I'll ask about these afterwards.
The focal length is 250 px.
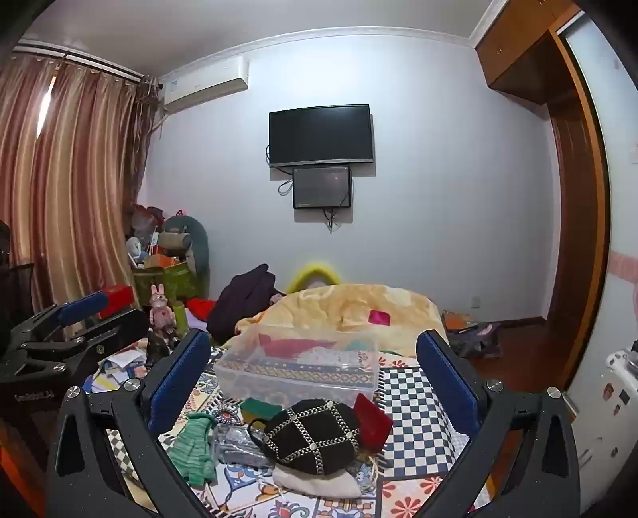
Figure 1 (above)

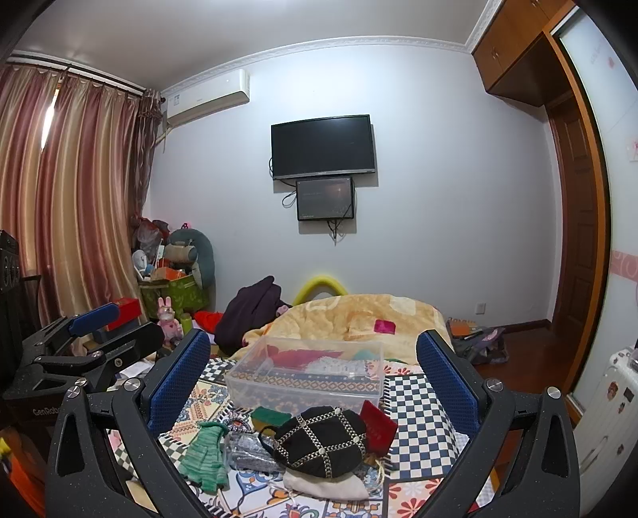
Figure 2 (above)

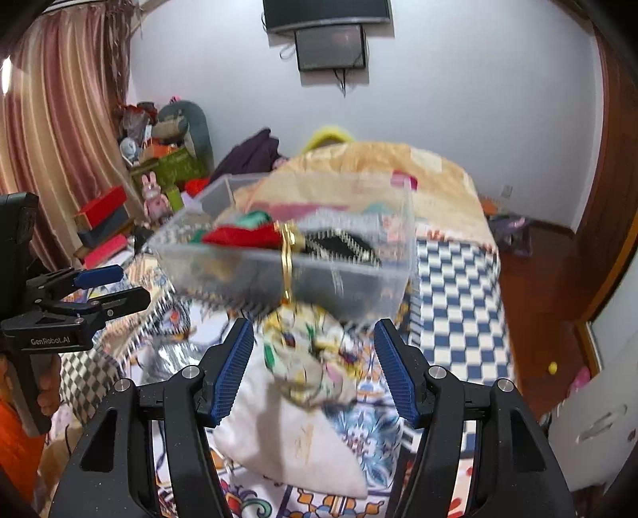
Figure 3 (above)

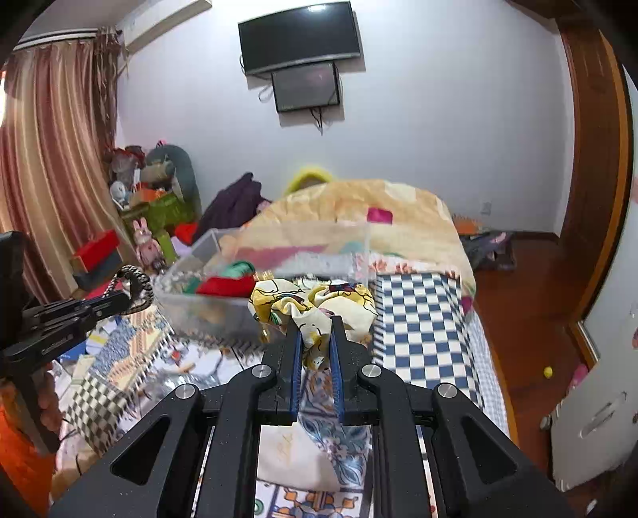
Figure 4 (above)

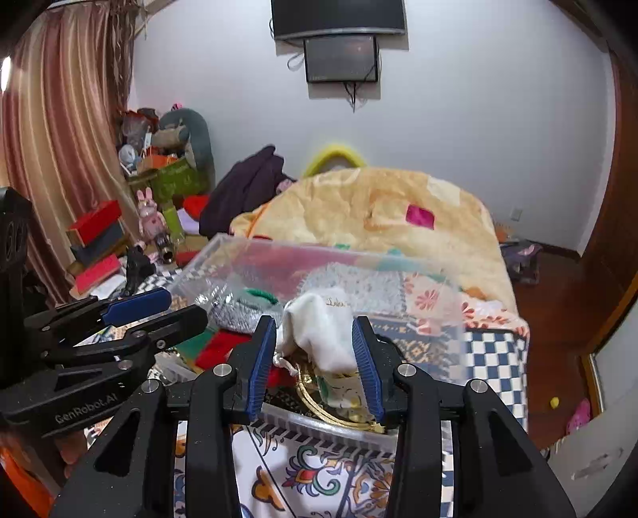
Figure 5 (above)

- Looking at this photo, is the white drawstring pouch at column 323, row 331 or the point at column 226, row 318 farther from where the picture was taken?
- The point at column 226, row 318
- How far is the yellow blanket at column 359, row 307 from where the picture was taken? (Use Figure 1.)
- About 37.4 inches
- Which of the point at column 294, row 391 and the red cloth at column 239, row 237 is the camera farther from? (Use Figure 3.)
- The red cloth at column 239, row 237
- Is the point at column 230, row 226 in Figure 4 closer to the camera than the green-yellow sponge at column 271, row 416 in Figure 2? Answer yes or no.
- No
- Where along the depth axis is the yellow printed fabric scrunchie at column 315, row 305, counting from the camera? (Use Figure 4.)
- About 5.1 inches
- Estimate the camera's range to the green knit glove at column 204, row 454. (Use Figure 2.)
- About 9.4 inches
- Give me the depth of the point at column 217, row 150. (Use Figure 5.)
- About 61.3 inches
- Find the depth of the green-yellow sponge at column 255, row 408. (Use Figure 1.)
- About 12.5 inches
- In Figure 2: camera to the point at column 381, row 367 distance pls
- About 15.0 inches
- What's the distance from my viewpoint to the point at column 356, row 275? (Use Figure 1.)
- About 69.8 inches
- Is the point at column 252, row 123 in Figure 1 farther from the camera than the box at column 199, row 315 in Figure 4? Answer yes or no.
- Yes
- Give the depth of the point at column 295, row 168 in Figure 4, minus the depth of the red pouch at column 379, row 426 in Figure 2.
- 52.2 inches
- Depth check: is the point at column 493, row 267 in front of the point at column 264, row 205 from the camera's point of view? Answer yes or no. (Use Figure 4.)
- No
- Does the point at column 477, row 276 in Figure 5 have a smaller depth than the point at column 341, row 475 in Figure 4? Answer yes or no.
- No
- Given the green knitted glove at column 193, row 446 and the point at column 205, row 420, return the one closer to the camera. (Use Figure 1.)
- The green knitted glove at column 193, row 446
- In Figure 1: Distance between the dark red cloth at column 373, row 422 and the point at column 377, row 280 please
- About 61.7 inches
